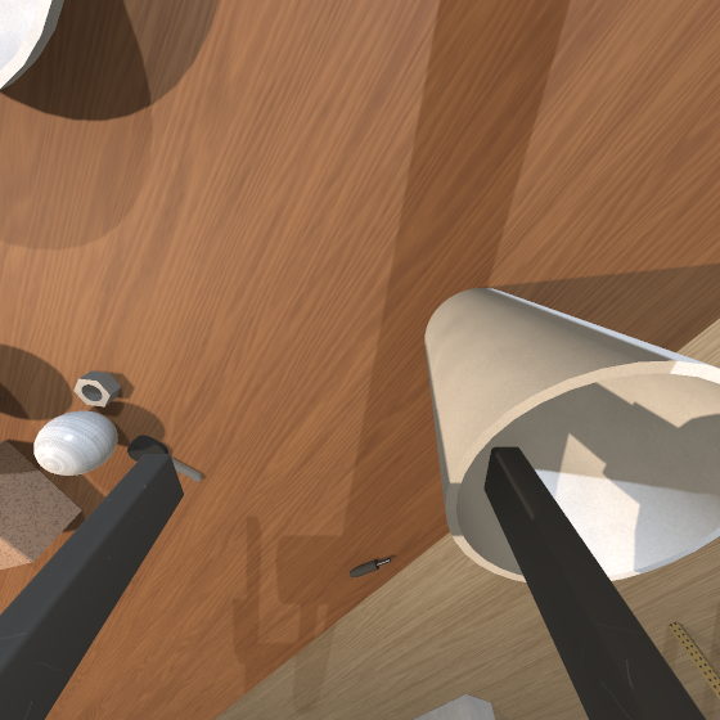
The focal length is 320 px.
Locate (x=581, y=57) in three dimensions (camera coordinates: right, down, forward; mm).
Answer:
(91, -124, 129)

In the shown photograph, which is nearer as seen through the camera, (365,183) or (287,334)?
(365,183)

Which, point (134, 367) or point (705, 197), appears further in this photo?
point (134, 367)

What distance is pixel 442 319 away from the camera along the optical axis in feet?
0.52

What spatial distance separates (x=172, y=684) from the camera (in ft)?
1.35

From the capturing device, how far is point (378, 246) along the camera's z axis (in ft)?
0.54

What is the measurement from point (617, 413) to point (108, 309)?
10.07 inches

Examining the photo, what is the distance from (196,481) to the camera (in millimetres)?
244

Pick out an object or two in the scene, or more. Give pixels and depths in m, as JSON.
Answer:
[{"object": "key", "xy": [157, 446], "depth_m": 0.224}, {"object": "cup", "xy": [580, 440], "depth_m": 0.132}, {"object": "nut", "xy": [93, 394], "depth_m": 0.203}, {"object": "ball", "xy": [75, 442], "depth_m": 0.186}, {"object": "plug", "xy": [368, 567], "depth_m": 0.278}]

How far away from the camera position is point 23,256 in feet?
0.56

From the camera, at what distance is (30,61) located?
4.26 inches

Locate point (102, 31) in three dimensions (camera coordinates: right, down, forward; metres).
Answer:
(-0.105, -0.134, 0.129)

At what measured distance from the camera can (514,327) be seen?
0.341 feet

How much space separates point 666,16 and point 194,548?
432 mm

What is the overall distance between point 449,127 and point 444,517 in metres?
0.26

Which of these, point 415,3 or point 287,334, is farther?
point 287,334

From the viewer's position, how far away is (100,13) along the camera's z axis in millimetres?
127

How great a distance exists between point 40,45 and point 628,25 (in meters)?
0.22
